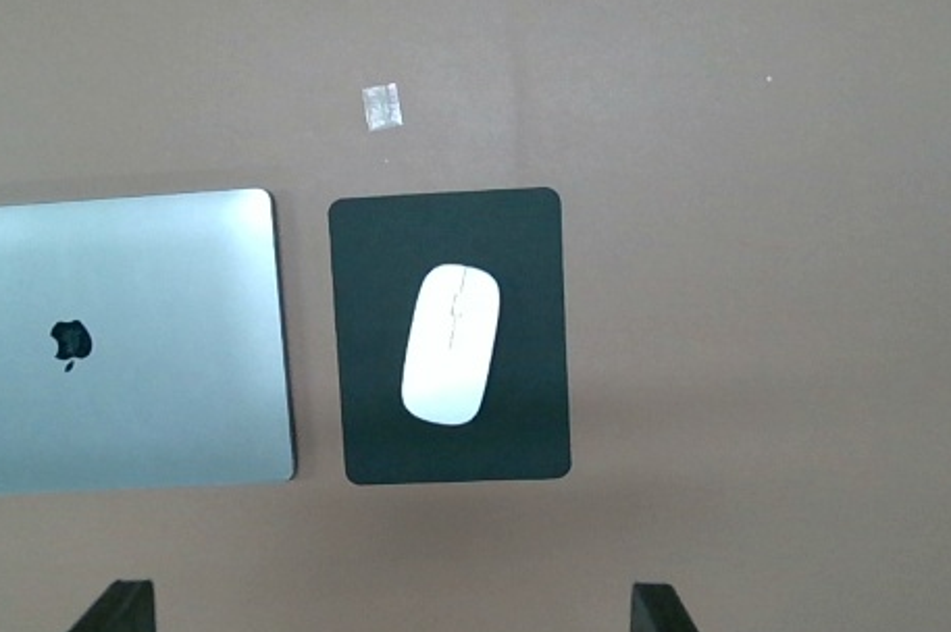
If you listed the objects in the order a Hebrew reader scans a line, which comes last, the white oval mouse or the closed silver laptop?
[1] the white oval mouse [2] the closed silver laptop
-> 2
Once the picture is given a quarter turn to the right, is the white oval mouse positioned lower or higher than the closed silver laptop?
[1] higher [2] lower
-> 2
